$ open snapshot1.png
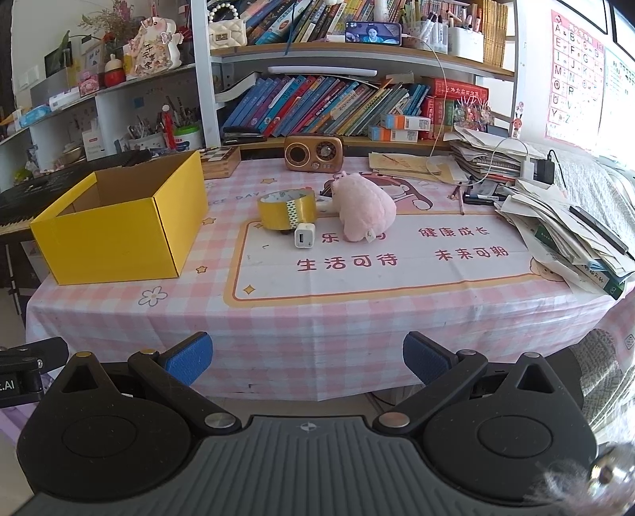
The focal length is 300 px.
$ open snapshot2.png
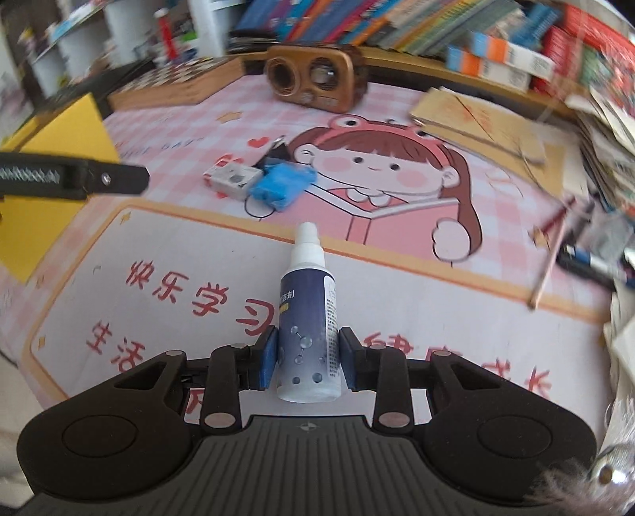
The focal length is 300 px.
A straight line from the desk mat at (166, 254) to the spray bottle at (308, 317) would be 15.7 cm long.
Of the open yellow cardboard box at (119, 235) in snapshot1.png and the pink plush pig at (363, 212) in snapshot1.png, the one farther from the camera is the pink plush pig.
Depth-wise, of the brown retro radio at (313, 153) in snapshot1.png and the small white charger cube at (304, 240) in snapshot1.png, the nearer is the small white charger cube.
